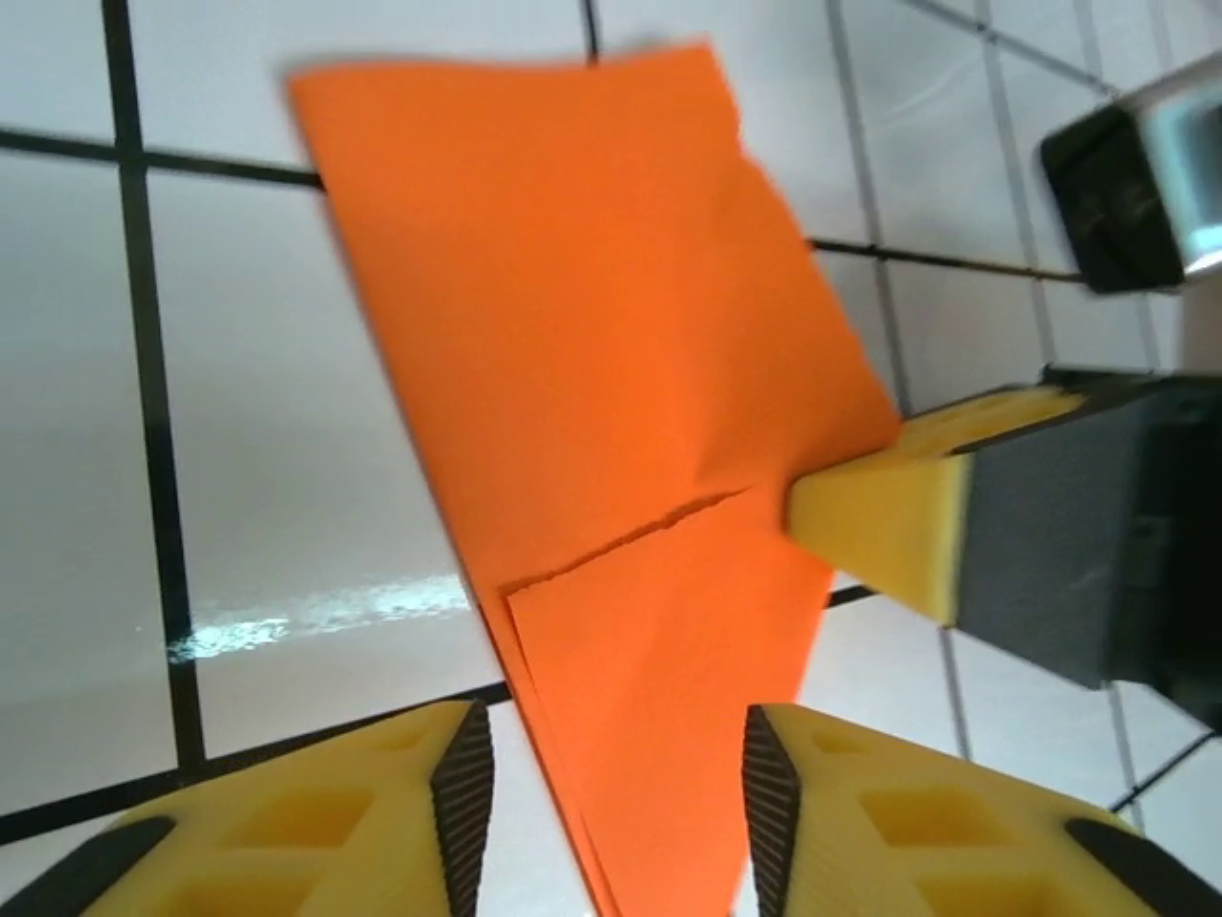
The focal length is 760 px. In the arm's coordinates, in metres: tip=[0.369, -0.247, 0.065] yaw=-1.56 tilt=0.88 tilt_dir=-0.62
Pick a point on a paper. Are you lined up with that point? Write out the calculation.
Paper: at (650, 726)
Going straight down, the gripper lands at: (439, 700)
Gap right in the image: about 0.048 m
Gap up in the image: about -0.008 m
Image right, in the arm's axes = (cos(yaw), sin(yaw)) = (cos(-1.56), sin(-1.56)) = (0.011, -1.000)
Image up, in the arm's axes = (-sin(yaw), cos(yaw)) = (1.000, 0.011)
Move = gap right * image right + gap up * image up = 0.048 * (0.011, -1.000) + (-0.008) * (1.000, 0.011) = (-0.007, -0.048) m
Target = tip + move = (0.369, -0.247) + (-0.007, -0.048) = (0.362, -0.295) m
Length of the move = sqrt((-0.007)^2 + (-0.048)^2) = 0.049 m
Lined up (within 0.02 m)? 0.049 >= 0.02, so no
